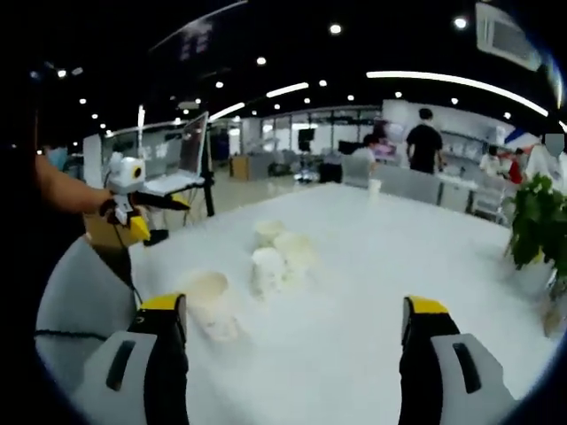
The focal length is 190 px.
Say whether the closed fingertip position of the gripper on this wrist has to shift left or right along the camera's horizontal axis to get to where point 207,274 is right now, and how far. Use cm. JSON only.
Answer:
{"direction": "left", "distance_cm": 12.8}

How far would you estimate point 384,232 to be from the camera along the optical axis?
0.551m

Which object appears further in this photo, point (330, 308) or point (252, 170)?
point (252, 170)

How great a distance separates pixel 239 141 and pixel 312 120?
228.1cm

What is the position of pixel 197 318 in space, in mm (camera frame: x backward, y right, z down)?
(-182, -116, 125)

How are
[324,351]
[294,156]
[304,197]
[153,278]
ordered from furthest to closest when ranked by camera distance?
[294,156], [304,197], [153,278], [324,351]

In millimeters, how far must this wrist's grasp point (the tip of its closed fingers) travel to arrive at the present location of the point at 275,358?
160

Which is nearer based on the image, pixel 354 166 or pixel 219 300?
pixel 219 300

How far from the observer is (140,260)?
38.5cm

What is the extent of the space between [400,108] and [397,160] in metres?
2.398

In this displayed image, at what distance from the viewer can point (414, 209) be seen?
762mm

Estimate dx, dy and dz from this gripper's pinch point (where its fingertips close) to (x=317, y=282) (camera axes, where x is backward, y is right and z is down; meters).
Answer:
(-0.228, 0.039, 0.077)

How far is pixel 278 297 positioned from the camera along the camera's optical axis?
0.316 meters

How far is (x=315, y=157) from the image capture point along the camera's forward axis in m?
5.213

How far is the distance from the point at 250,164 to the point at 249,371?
17.048ft

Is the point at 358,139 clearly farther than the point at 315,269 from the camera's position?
Yes

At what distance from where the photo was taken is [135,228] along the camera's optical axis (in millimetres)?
219

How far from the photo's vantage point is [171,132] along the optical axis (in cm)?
443.8

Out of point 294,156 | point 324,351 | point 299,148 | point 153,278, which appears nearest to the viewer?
point 324,351

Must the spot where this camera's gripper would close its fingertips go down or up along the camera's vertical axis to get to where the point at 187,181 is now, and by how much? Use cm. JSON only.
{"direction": "up", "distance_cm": 18.3}

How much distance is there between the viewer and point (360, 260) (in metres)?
0.418

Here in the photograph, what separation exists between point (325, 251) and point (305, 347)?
0.270 m

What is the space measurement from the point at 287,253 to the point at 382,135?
9.806 feet

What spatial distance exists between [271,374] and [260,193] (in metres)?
3.889

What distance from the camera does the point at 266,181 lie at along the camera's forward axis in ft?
16.655

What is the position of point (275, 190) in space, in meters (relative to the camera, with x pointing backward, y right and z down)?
(-4.182, -0.390, -0.553)

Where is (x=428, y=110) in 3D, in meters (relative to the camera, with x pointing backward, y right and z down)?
(-1.640, 1.727, -1.341)
